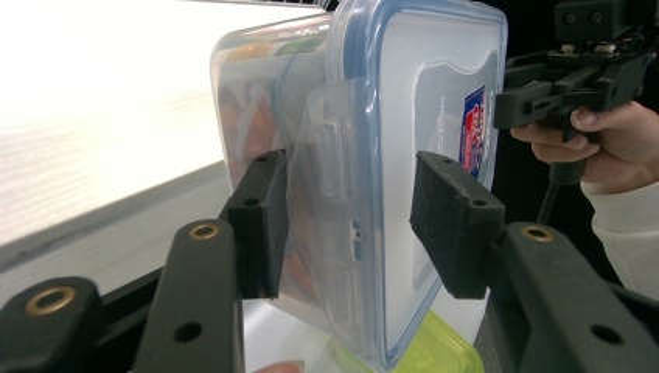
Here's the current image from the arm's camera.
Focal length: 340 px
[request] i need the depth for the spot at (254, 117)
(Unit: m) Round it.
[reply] ~0.15 m
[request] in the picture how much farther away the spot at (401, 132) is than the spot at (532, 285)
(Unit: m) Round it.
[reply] ~0.07 m
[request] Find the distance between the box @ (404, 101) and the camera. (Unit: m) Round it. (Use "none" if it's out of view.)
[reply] ~0.13 m
